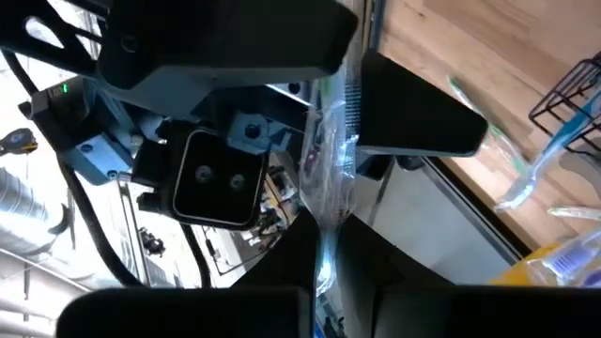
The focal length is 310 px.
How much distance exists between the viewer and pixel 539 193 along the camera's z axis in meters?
0.447

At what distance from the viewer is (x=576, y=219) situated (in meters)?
0.411

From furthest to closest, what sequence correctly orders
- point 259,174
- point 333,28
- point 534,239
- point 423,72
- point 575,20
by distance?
1. point 423,72
2. point 534,239
3. point 575,20
4. point 259,174
5. point 333,28

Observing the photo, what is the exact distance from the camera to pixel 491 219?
1.847 ft

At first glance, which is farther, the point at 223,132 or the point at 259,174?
the point at 259,174

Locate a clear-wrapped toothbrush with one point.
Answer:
(331, 161)

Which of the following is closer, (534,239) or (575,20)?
(575,20)

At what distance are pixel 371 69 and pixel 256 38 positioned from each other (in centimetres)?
7.1

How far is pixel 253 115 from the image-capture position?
0.146 metres

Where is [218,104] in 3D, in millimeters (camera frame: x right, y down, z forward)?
(-38, -31, 139)

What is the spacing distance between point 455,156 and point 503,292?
66mm

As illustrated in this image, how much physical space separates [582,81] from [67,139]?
478 mm

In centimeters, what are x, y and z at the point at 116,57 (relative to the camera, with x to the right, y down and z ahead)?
(-5.8, -3.6, 9.5)

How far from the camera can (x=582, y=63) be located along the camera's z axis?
1.068 feet

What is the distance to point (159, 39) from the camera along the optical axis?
94mm

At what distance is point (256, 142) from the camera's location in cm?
15.3

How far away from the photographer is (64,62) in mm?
109

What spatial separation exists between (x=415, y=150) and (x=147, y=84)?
9.1 centimetres
